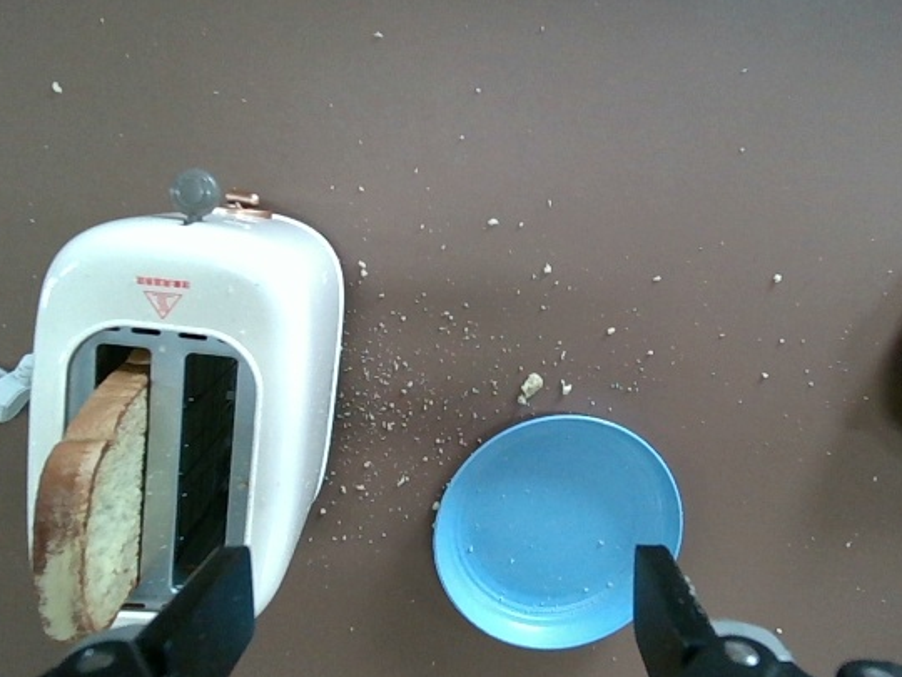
fingertip-to-toaster displacement (centimeters; count right and down and forward as positive)	(-11.5, -6.3, +14.8)
remaining end effector advance to the blue plate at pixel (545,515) (centimeters)	34.5
the brown wholegrain bread slice at pixel (89,500) left/right from fingers (centimeters; count right as positive)	-14.8
left or right from the gripper to the blue plate	right
